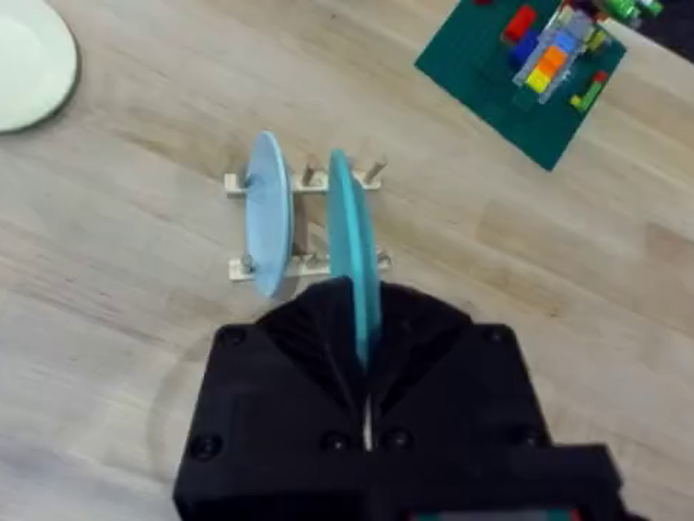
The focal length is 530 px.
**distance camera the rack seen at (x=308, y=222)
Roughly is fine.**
17 in from the camera.

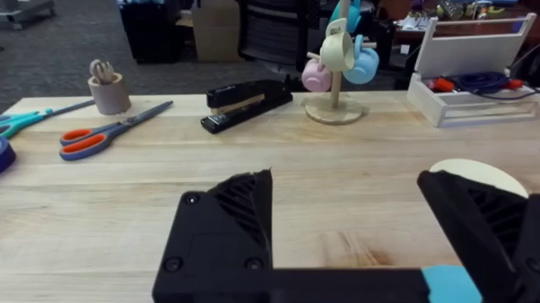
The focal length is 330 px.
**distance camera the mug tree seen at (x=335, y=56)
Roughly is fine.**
19 in from the camera.

